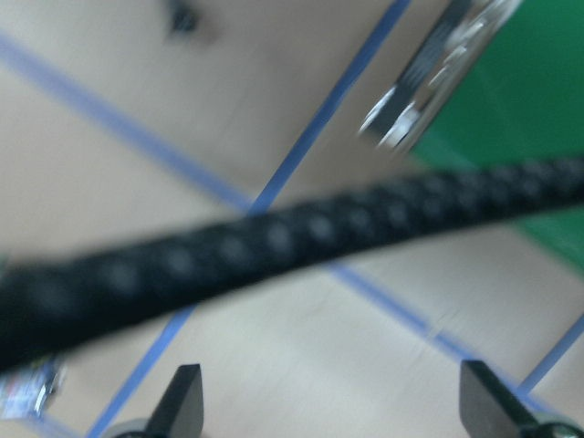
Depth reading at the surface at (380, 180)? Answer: About 0.287 m
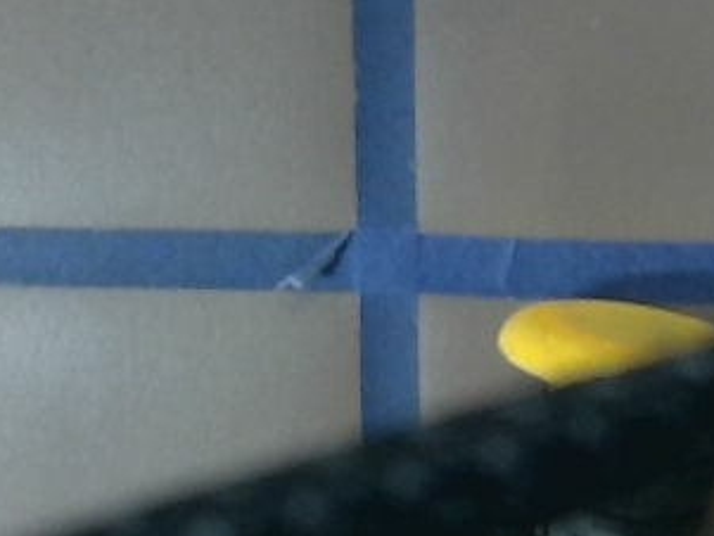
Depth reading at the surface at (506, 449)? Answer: About 0.180 m
